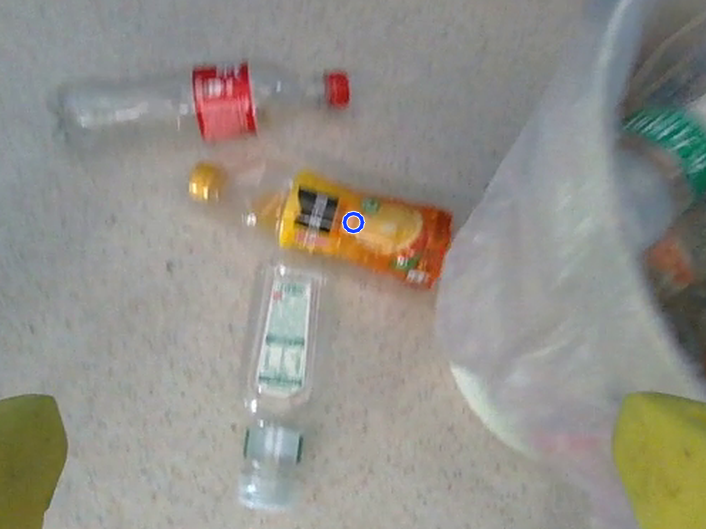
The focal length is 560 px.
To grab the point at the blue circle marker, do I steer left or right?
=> Right.
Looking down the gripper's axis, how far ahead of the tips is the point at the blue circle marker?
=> 29.7 centimetres.
